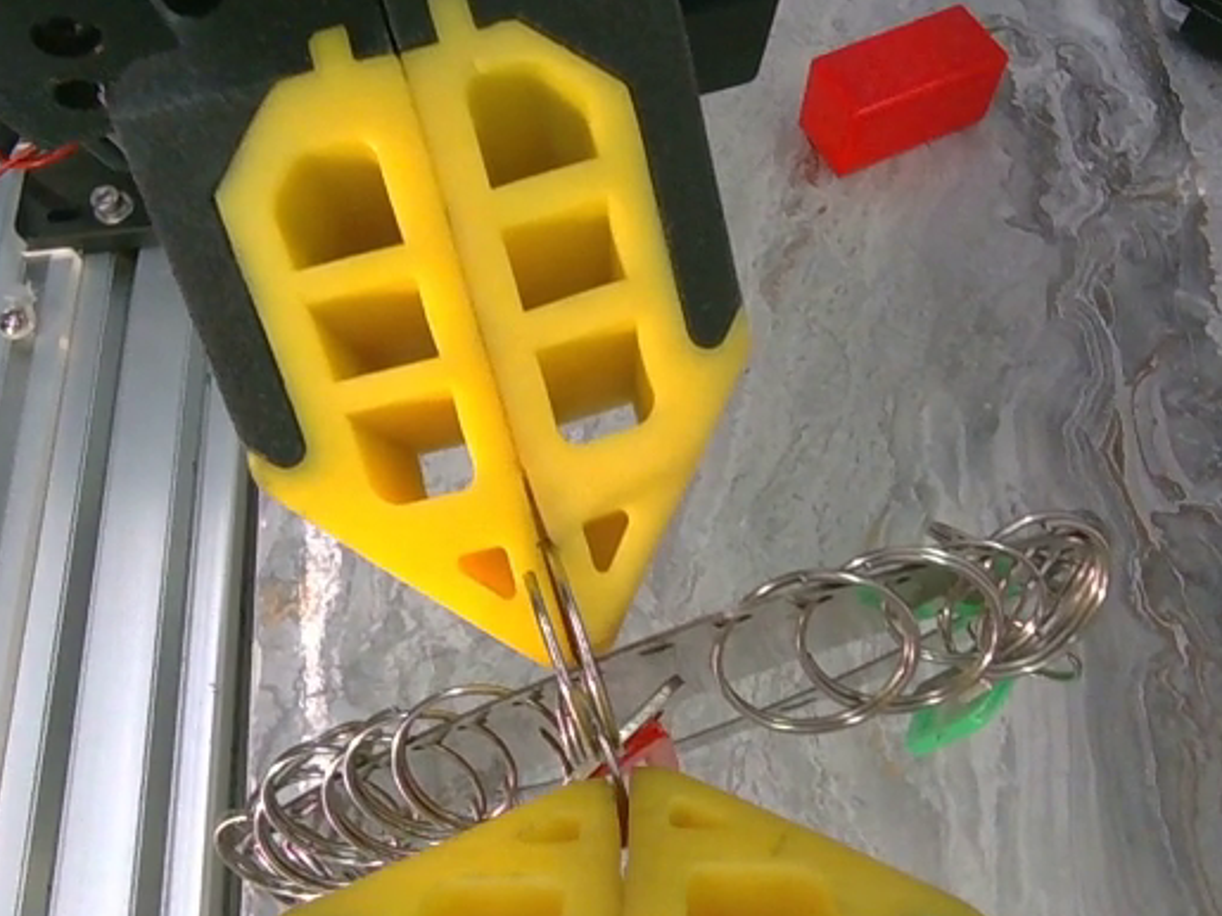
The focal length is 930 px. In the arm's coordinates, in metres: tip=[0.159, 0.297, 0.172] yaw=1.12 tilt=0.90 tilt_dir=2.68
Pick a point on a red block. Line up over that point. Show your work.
Red block: at (919, 81)
Where the gripper would land: (622, 886)
Error right in the image: about 0.103 m
Error up in the image: about 0.237 m
Image right, in the arm's axes = (cos(yaw), sin(yaw)) = (cos(1.12), sin(1.12)) = (0.436, 0.900)
Image up, in the arm's axes = (-sin(yaw), cos(yaw)) = (-0.900, 0.436)
Move = error right * image right + error up * image up = 0.103 * (0.436, 0.900) + 0.237 * (-0.900, 0.436) = (-0.168, 0.196) m
New position = tip + move = (0.159, 0.297) + (-0.168, 0.196) = (-0.009, 0.493) m
Length of the move = sqrt((-0.168)^2 + 0.196^2) = 0.258 m
Lined up to begin with (within 0.02 m)? 0.258 >= 0.02, so no
